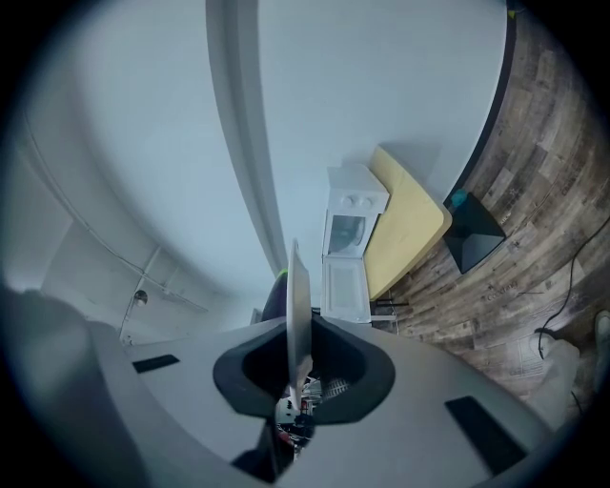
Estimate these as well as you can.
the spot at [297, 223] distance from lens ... 118.8 cm
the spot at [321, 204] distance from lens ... 100.9 cm
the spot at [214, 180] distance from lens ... 73.3 cm
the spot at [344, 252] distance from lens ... 87.7 cm
